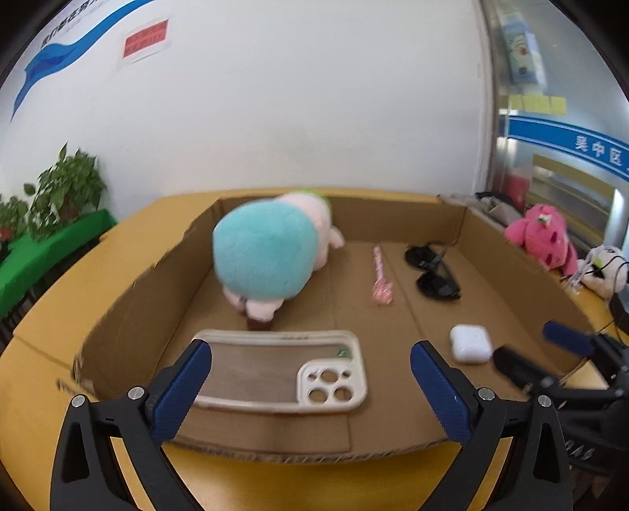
Q: The spot at pixel (418, 221) vs the spot at pixel (407, 356): is the first one farther from the camera? Answer yes or no.
A: Yes.
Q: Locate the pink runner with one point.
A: This image doesn't seem to have a pink runner in it.
Q: Looking at this photo, what's the depth of the pink wand (m)? Roughly is fine. Use a full sentence.
A: Seen from the camera, the pink wand lies at a depth of 0.30 m.
Q: Point to the shallow cardboard box, then give the depth in m.
A: (397, 220), 0.40 m
Q: If you measured straight from the cream phone case located at (283, 372) to the spot at pixel (468, 328) with a ruler, what would you get (m)? Roughly is fine. Use a full sentence.
A: The direct distance between the cream phone case located at (283, 372) and the spot at pixel (468, 328) works out to 0.19 m.
